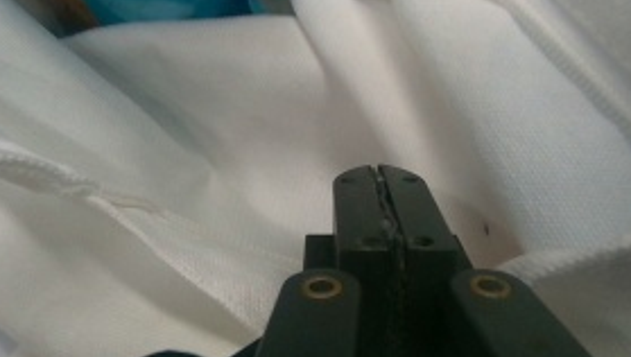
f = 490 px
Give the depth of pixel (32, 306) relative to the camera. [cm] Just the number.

12.8

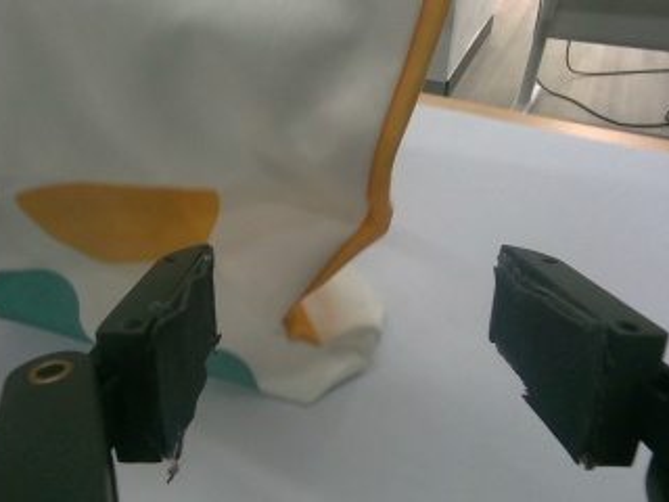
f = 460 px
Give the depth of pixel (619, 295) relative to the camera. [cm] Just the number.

27.0

